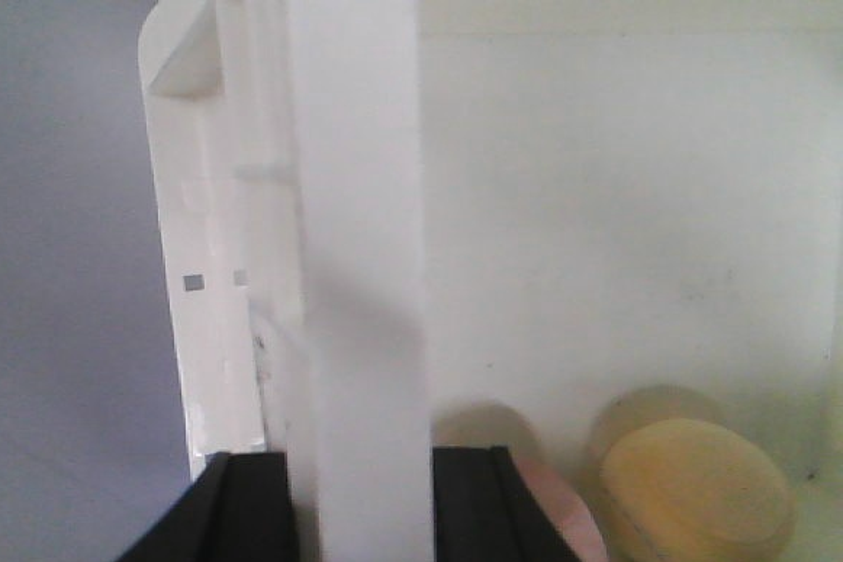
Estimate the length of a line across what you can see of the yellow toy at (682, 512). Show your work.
Real size ≈ 7.7 cm
Opposite edges: (636, 561), (749, 442)
Size in the image = √((749 - 636)² + (561 - 442)²) = 164 px
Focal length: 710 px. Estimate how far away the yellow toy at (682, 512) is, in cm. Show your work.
Distance = focal length × real size / size in the image = 710 × 7.7 / 164 = 33.3 cm
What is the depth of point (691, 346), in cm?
37.8
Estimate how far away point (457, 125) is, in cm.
33.5
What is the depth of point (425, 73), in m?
0.33
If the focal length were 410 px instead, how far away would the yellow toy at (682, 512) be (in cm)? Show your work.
Distance = focal length × real size / size in the image = 410 × 7.7 / 164 = 19.2 cm
